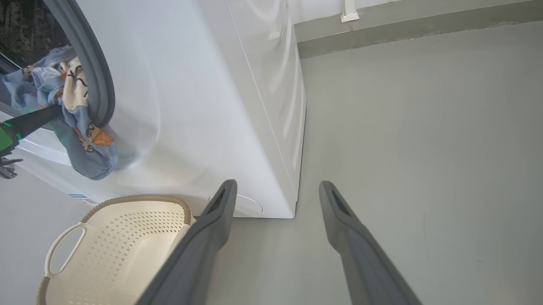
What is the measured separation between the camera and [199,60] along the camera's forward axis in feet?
0.61

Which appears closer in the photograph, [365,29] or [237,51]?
[237,51]

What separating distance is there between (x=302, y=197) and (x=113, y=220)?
43.3 cm

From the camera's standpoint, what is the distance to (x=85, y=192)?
482 mm

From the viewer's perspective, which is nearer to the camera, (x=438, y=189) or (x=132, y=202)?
(x=438, y=189)

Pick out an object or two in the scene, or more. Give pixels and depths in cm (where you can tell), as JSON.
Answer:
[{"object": "darker grey skirting band", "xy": [403, 31]}, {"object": "white wall", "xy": [322, 5]}, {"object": "small white fitting", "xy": [350, 16], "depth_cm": 81.0}]

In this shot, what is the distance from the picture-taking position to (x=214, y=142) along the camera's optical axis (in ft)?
0.89

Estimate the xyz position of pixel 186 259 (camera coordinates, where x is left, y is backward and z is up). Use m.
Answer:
(0.025, -0.062, -0.033)

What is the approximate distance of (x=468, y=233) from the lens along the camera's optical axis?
0.33 metres

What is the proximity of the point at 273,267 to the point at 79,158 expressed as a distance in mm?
360

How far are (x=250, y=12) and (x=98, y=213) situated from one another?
1.660ft

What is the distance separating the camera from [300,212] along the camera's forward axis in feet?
1.48

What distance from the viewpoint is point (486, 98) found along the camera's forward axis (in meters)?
0.49

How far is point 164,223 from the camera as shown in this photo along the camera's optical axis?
19.41 inches

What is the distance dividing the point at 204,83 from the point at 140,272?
0.50 meters

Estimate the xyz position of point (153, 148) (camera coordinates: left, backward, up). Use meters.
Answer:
(0.172, -0.304, 0.003)

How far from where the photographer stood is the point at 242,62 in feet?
0.72

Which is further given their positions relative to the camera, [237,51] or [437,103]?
[437,103]
